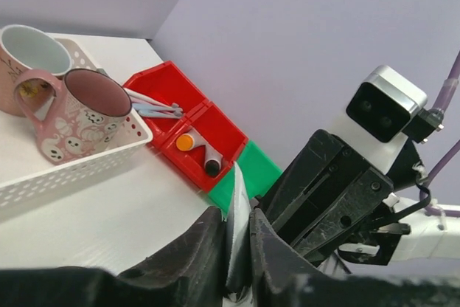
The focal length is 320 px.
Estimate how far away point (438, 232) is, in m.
0.347
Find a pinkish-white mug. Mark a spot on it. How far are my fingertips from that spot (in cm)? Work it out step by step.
Where the fingertips would meet: at (237, 212), depth ≈ 14.9 cm
Pinkish-white mug: at (92, 105), depth ≈ 39.2 cm
Forward = object depth − fingertip depth = 39.2 − 14.9 = 24.3 cm
Right of the fingertips ≈ -18.6 cm
Down from the fingertips ≈ -10.5 cm
Straight-line distance = √(forward² + right² + down²) = √(24.3² + (-18.6)² + (-10.5)²) = 32.4 cm
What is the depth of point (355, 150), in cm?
24.1
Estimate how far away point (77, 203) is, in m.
0.436
